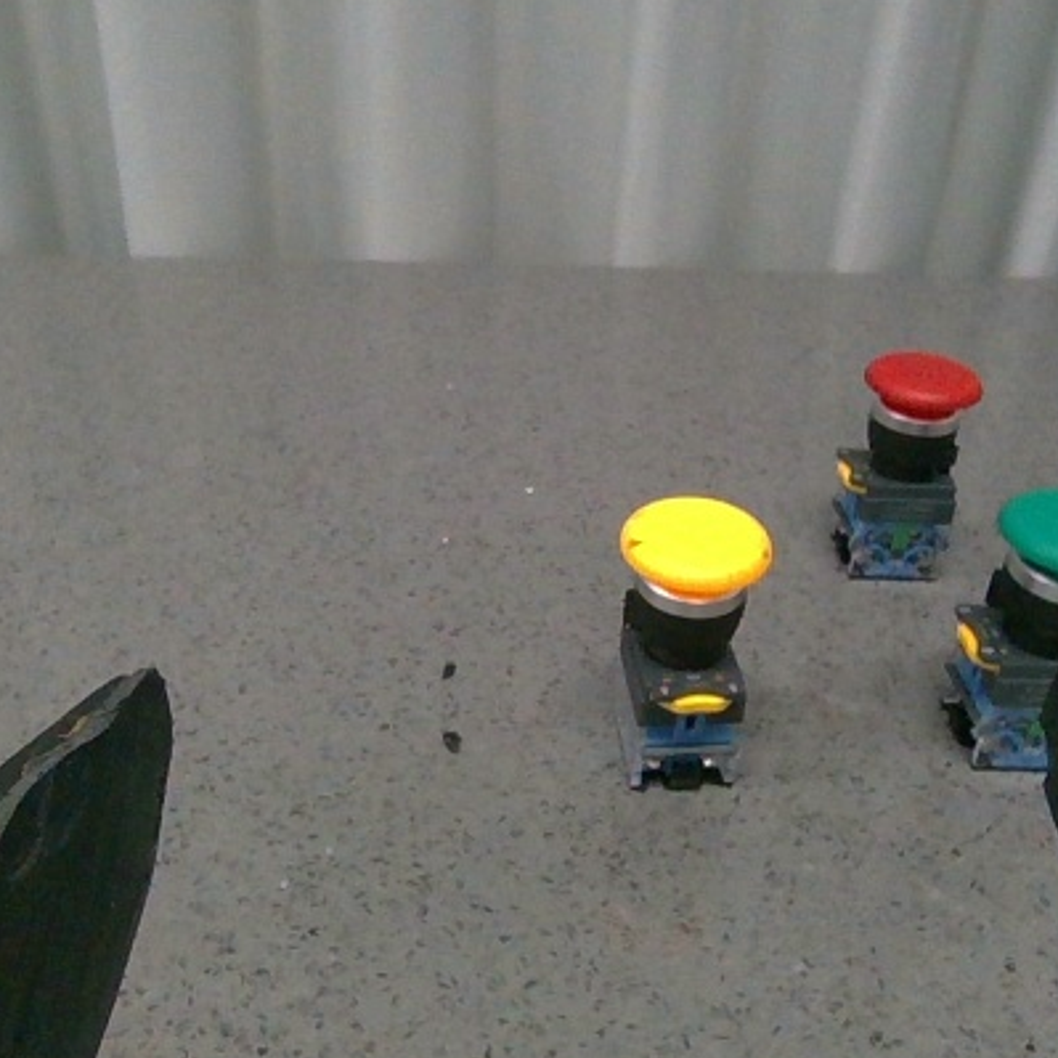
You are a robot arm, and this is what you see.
### answer left or right: which way must the red-capped button move to be horizontally centred in the image? Format: JSON
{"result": "left"}

### Does the red-capped button measure wider than 2.4 cm? Format: JSON
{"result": true}

